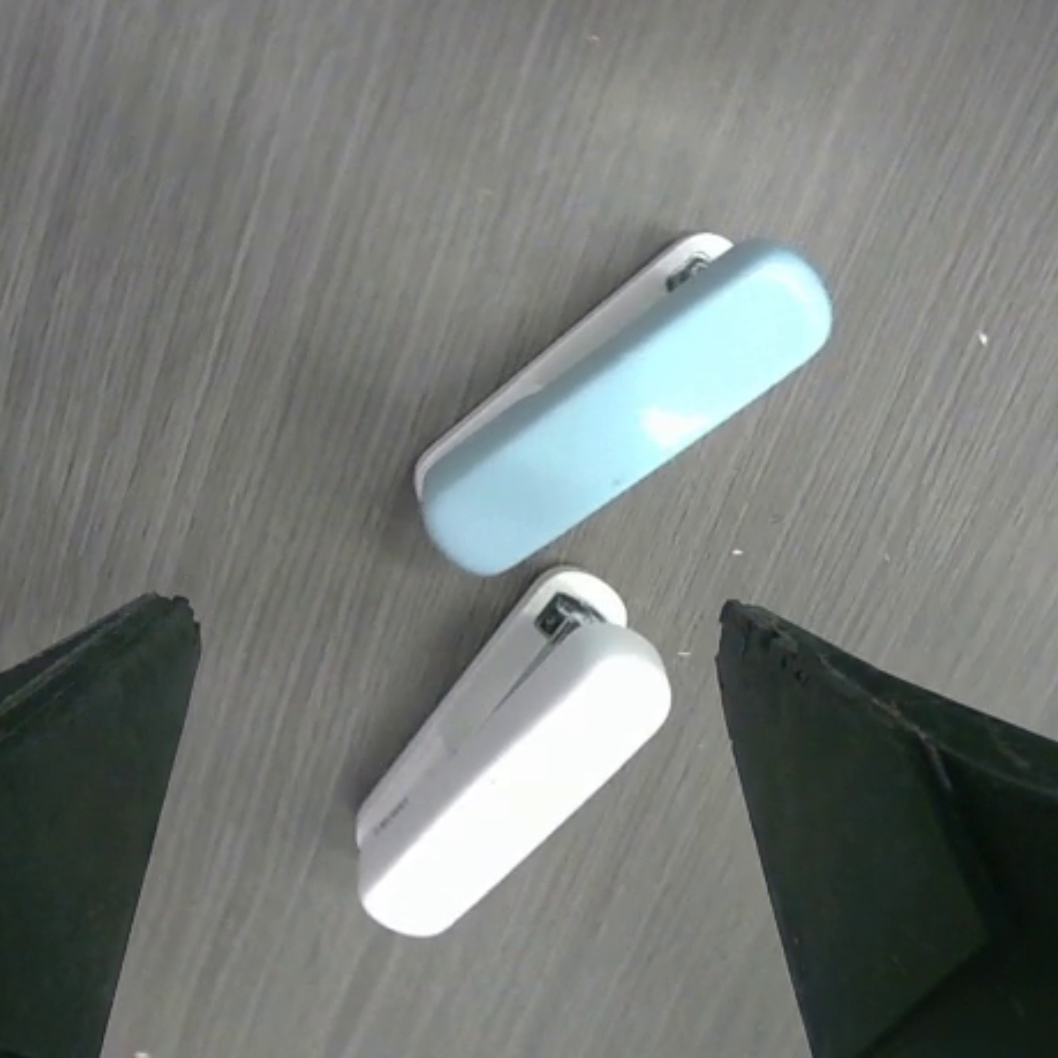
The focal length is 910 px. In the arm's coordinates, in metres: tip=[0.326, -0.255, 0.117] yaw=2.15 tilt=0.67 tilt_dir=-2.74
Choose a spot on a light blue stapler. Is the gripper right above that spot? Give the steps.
Light blue stapler: pixel (720, 319)
Spot straight below the gripper: (416, 521)
Gap right in the image ≈ 0.063 m
Gap up in the image ≈ 0.047 m
Image right, in the arm's axes = (cos(yaw), sin(yaw)) = (cos(2.15), sin(2.15)) = (-0.547, 0.837)
Image up, in the arm's axes = (-sin(yaw), cos(yaw)) = (-0.837, -0.547)
Move = gap right × image right + gap up × image up = 0.063 × (-0.547, 0.837) + 0.047 × (-0.837, -0.547) = (-0.074, 0.027) m
Target = tip + move = (0.326, -0.255) + (-0.074, 0.027) = (0.252, -0.228) m
Distance to move = √((-0.074)² + 0.027²) = 0.079 m
Lined up (within 0.02 m)? 0.079 ≥ 0.02, so no
